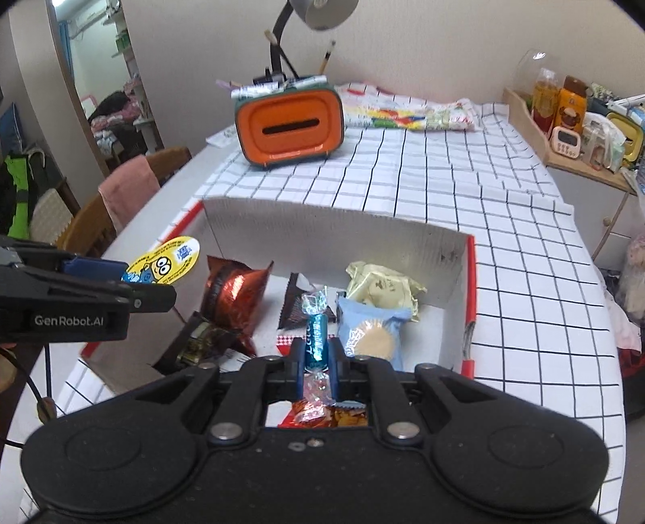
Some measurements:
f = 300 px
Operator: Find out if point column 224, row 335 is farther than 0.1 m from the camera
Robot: yes
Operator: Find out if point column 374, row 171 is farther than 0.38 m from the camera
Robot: yes
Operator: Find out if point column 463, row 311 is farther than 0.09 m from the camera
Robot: yes
